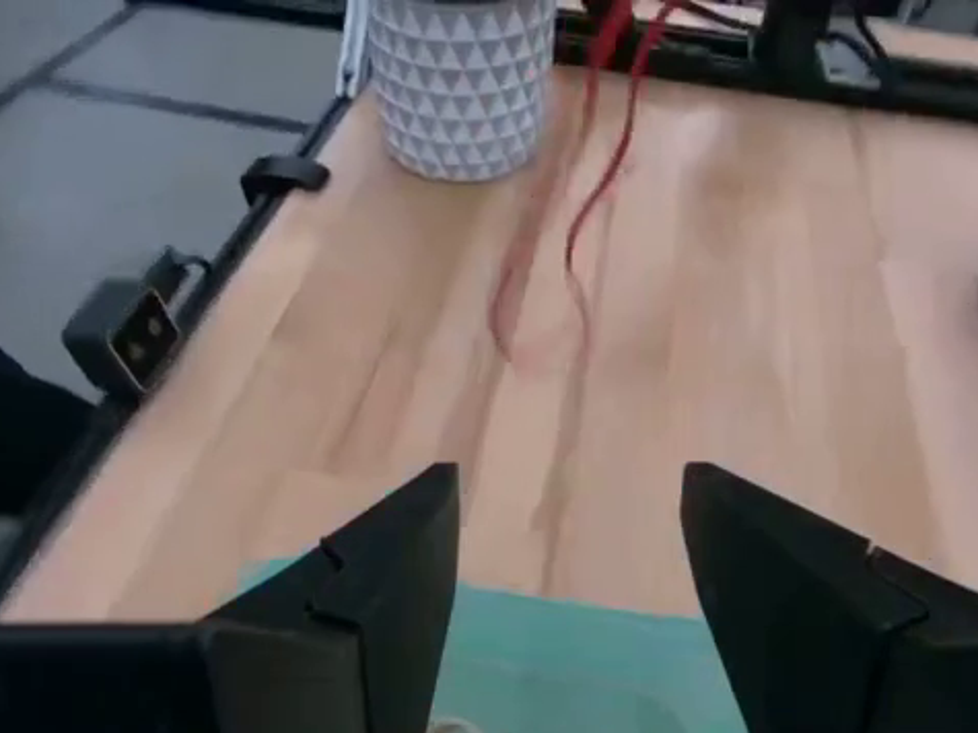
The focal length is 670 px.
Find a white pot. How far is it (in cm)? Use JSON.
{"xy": [462, 54], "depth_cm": 41.7}
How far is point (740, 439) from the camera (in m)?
0.359
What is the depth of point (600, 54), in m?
0.593
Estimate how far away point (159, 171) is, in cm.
186.1
